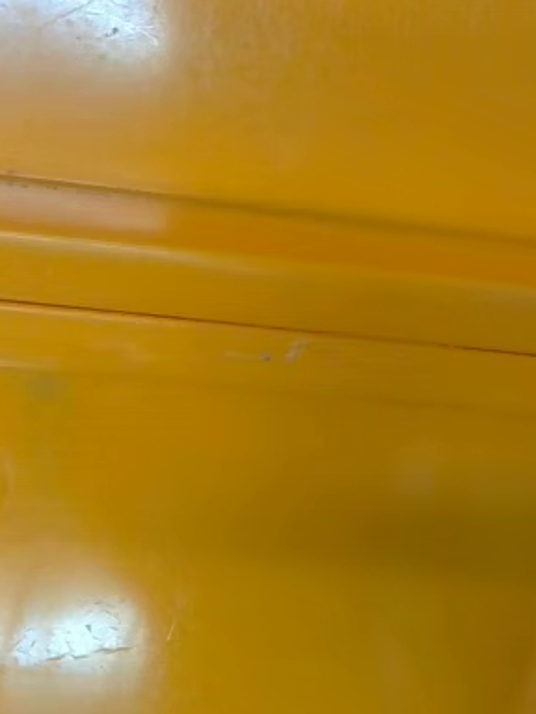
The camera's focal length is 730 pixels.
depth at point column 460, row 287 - 16.1 centimeters.
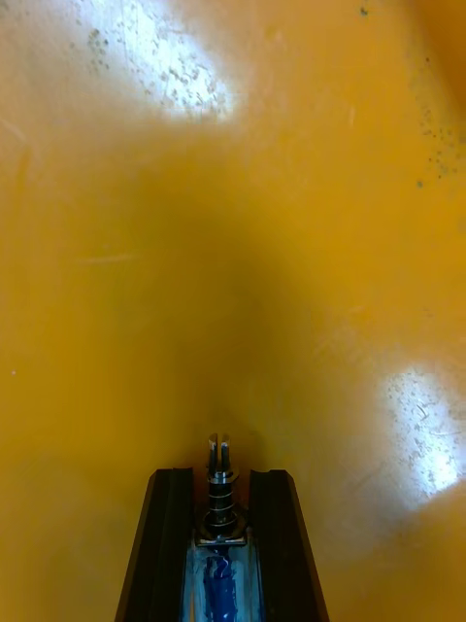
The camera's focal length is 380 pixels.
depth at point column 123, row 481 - 10.2 centimeters.
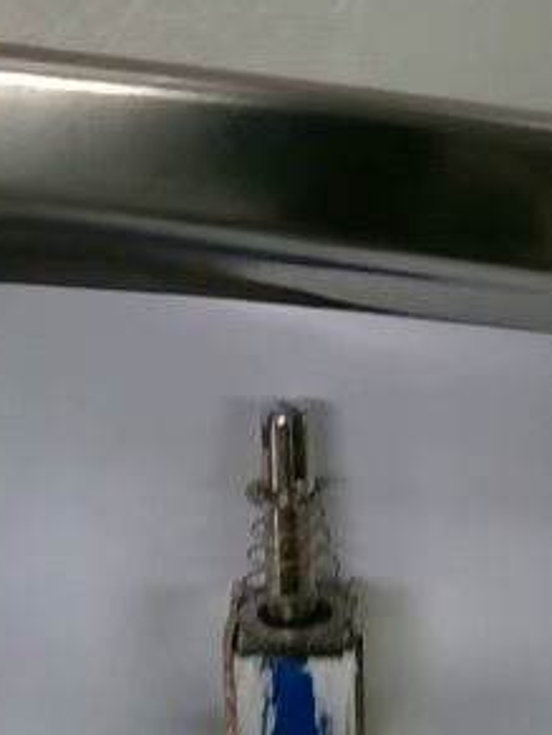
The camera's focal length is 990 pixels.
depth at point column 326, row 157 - 7.5 centimeters.
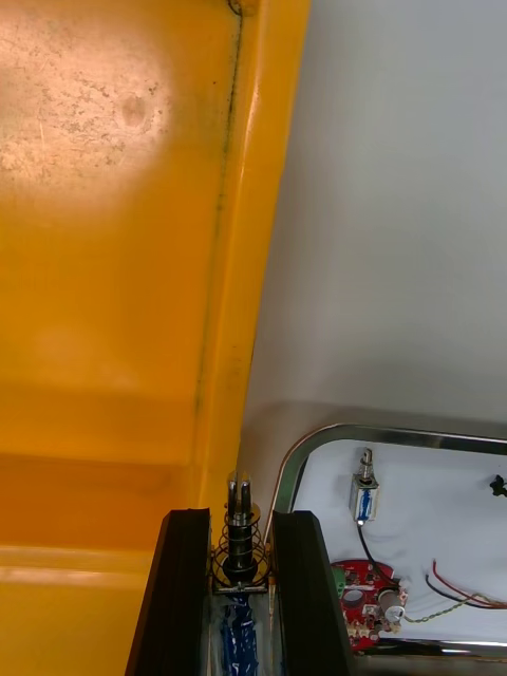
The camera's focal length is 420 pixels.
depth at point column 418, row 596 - 34.4 centimeters.
